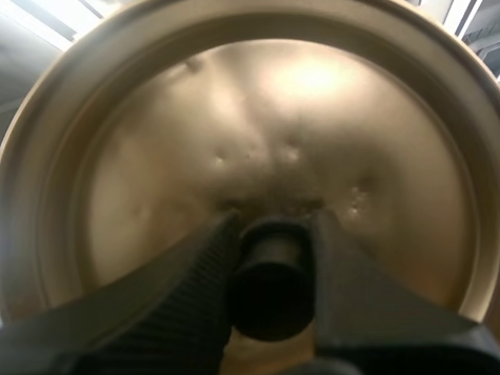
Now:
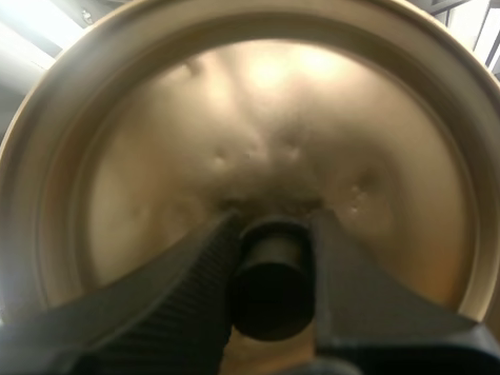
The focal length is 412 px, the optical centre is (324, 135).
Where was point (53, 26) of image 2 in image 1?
out of view
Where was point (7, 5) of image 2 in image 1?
out of view
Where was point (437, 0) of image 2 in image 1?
out of view
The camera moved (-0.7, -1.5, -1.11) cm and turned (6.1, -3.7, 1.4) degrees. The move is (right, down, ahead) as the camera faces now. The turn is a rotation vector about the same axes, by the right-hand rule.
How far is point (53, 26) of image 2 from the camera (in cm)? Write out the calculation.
In image 1: out of view, so can't triangulate
Depth ~ 150.7 cm
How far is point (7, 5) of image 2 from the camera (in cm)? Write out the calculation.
In image 1: out of view, so can't triangulate
Depth ~ 139.7 cm
